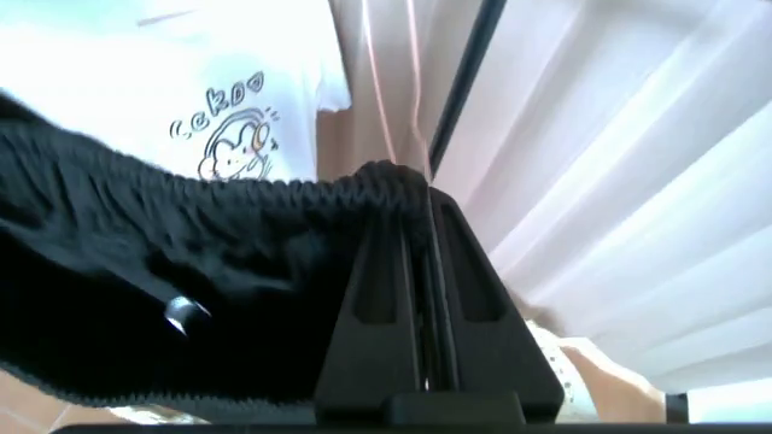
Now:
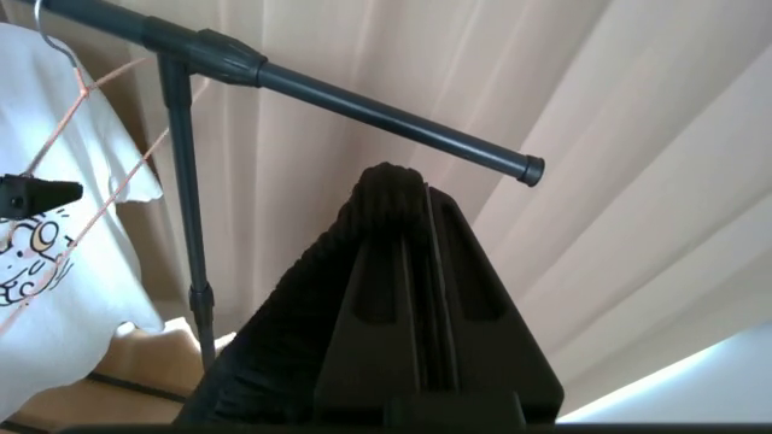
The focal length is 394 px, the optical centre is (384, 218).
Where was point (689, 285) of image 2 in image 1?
out of view
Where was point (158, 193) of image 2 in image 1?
[347, 104]
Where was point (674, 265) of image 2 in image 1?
out of view
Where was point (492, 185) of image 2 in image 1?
[744, 106]
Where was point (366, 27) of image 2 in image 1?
out of view
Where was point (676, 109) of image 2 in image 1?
out of view
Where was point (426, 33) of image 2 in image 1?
out of view
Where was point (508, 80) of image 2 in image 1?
out of view
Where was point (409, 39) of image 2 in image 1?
out of view
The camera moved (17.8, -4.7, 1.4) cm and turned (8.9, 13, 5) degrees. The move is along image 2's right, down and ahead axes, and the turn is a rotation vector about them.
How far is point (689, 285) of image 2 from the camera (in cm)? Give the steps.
Match in image 1: out of view, so can't triangulate
Depth ≈ 74.1 cm
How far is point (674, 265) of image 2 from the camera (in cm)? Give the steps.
Match in image 1: out of view, so can't triangulate
Depth ≈ 71.2 cm
